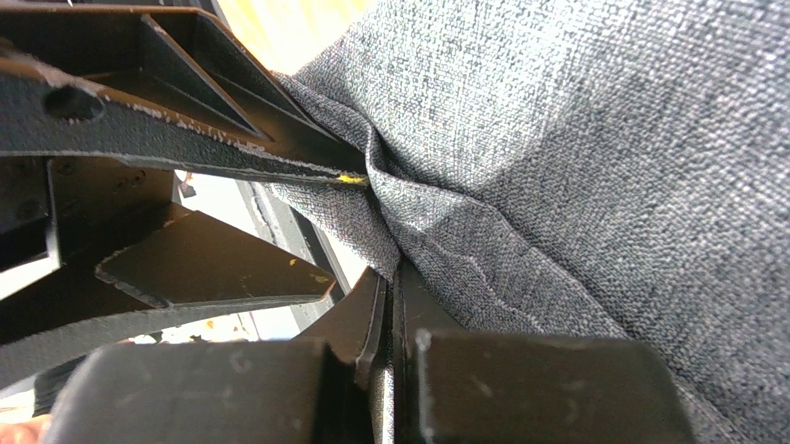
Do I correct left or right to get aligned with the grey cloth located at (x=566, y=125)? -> Right.
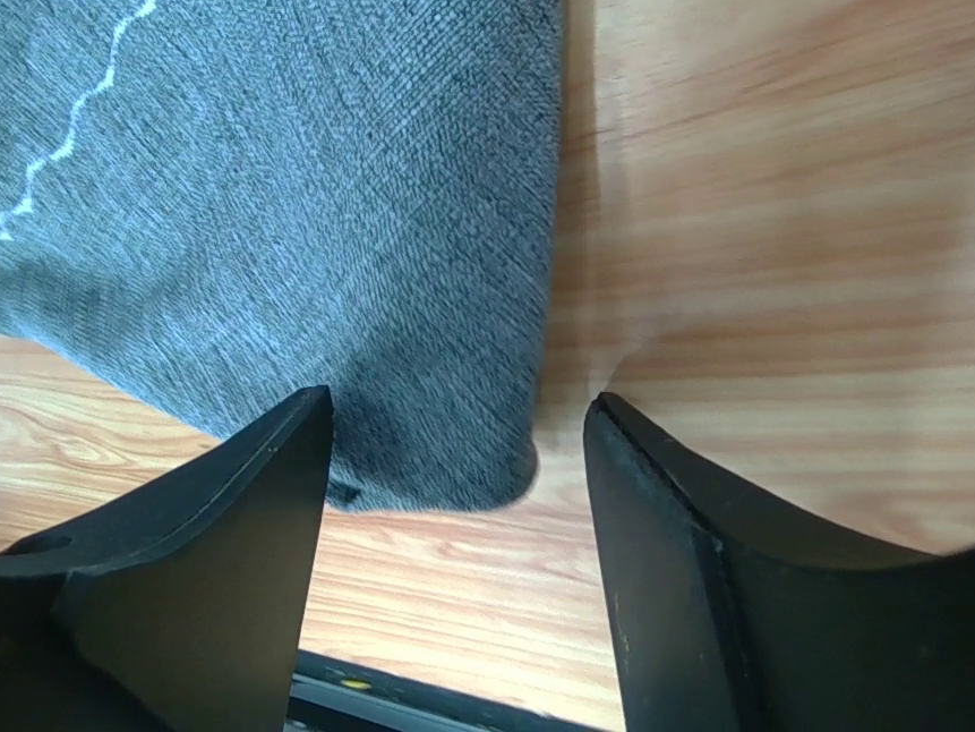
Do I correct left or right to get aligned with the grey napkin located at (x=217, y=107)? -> Left.
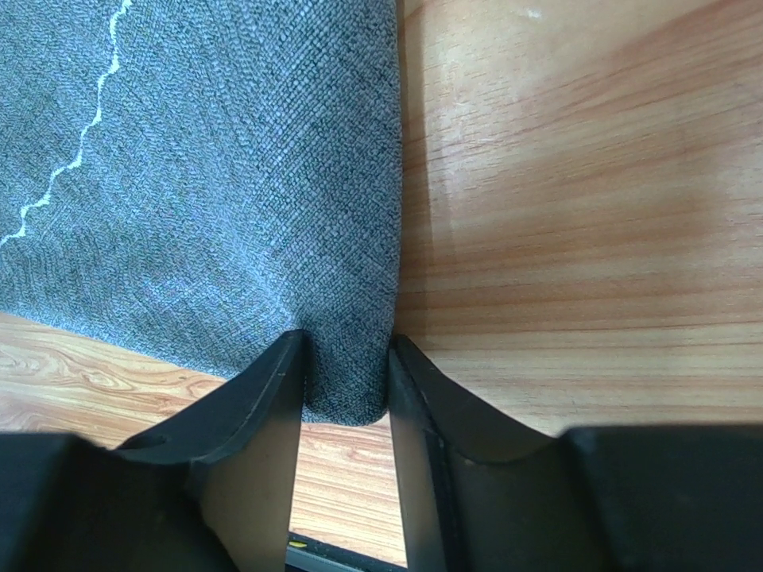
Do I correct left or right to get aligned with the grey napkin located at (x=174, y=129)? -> Left.
